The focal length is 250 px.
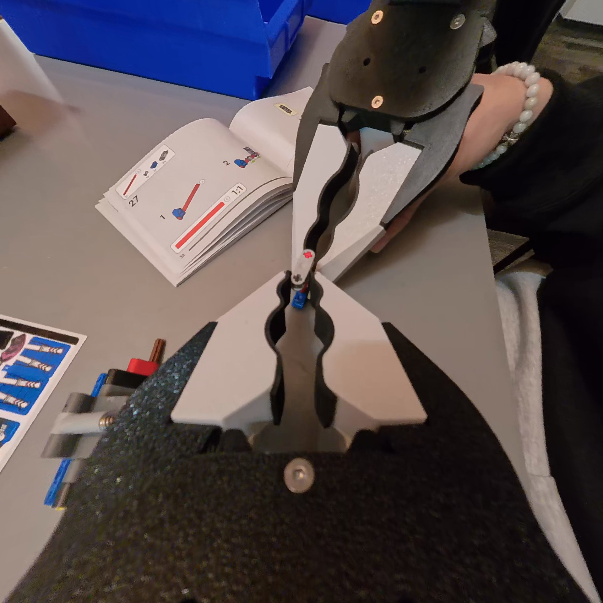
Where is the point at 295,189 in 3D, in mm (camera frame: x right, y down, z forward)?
(-4, -72, 162)

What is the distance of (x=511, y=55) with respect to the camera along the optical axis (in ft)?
2.305

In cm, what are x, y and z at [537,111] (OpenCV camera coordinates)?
(13.7, -11.0, 14.7)

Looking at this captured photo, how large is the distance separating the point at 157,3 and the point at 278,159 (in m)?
0.165

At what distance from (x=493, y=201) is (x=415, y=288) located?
0.127 meters

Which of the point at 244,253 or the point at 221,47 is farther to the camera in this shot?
the point at 221,47

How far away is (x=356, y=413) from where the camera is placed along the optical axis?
66mm

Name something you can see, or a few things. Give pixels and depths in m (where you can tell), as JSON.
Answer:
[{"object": "open instruction booklet", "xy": [202, 195], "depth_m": 0.193}, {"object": "blue connector", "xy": [298, 298], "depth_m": 0.171}, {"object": "grey table", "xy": [65, 228], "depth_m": 0.191}, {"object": "small grey liftarm", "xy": [301, 268], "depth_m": 0.144}, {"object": "bead bracelet", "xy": [532, 90]}]

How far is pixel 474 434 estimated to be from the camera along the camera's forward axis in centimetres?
6.1

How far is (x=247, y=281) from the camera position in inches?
7.23

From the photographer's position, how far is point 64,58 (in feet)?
0.924

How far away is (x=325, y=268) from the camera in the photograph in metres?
0.157

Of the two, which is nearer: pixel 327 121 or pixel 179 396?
pixel 179 396

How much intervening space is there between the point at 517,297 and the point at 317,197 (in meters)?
0.248

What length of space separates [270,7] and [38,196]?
382 millimetres

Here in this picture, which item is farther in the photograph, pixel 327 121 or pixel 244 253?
pixel 244 253

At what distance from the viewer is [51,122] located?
0.240 m

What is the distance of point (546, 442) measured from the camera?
187 mm
